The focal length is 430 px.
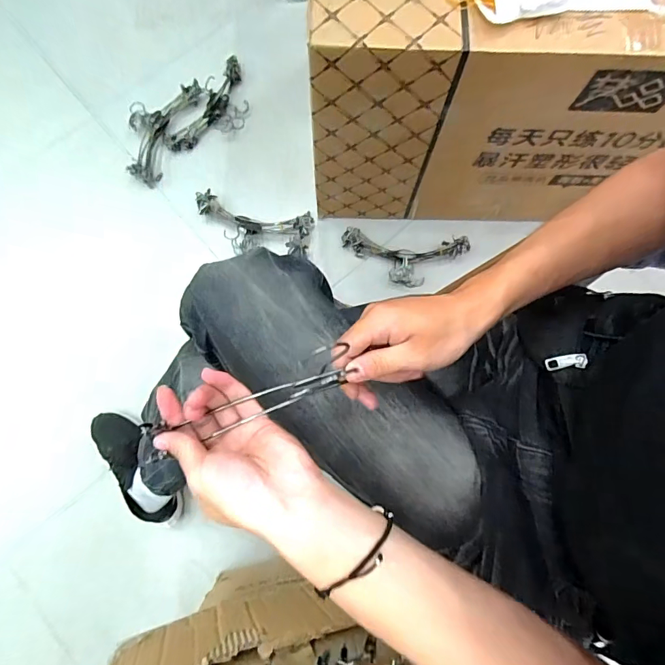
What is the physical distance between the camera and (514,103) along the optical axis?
68.8cm

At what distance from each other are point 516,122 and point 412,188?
251 mm

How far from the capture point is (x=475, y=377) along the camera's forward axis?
1.549 ft

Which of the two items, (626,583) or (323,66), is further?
(323,66)

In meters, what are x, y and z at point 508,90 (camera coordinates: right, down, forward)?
(0.272, -0.374, 0.660)

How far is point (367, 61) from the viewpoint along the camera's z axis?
2.019 feet

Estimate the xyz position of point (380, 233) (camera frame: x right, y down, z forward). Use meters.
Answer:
(0.120, -0.248, 1.069)

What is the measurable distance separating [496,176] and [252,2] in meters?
0.862

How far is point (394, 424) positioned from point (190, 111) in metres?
1.041

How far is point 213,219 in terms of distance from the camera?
42.17 inches

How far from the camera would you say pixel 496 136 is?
76.6 centimetres

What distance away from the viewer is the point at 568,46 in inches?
23.55

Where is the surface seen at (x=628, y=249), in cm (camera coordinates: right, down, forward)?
(26.7, -7.5, 38.5)

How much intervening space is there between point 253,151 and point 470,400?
91.5 cm

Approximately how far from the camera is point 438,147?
792 millimetres

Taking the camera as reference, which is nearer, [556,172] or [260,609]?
[260,609]

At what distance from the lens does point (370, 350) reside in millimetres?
361

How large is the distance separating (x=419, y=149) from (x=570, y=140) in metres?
0.272

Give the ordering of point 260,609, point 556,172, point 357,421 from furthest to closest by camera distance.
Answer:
1. point 556,172
2. point 260,609
3. point 357,421

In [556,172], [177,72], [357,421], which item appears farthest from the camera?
[177,72]

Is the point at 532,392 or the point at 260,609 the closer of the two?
the point at 532,392

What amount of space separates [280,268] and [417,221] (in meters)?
0.691

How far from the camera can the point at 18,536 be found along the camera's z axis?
3.304 feet
